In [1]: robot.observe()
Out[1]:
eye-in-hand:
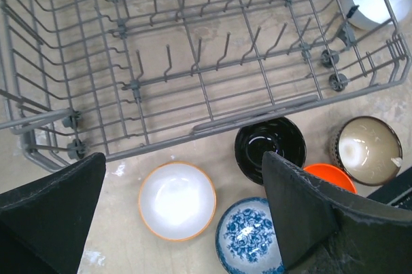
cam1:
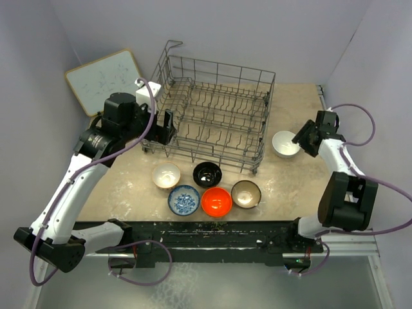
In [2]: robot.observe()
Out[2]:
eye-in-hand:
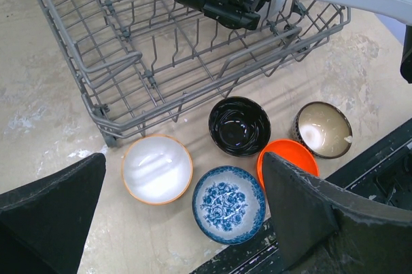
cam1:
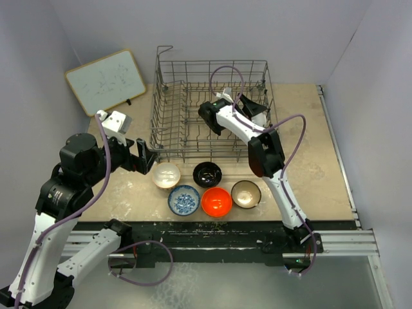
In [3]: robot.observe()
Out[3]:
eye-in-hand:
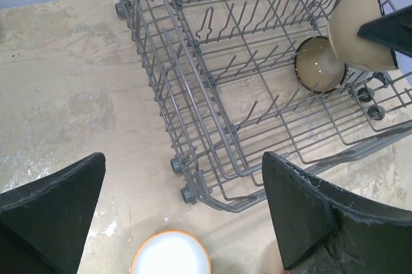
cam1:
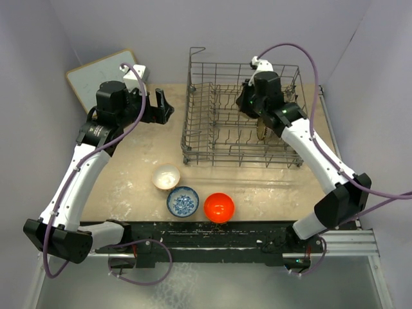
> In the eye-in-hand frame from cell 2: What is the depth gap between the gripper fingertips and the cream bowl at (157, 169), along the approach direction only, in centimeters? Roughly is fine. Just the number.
16
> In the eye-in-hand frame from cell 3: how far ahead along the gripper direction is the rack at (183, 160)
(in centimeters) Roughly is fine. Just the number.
16
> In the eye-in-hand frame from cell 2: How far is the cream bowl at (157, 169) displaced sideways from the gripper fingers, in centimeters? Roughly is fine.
left by 6
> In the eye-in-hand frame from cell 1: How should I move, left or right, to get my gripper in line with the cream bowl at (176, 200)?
left
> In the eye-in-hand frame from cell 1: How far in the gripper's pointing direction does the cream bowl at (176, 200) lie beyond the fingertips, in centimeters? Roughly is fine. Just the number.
10
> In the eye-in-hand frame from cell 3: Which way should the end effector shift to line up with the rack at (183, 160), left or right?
left
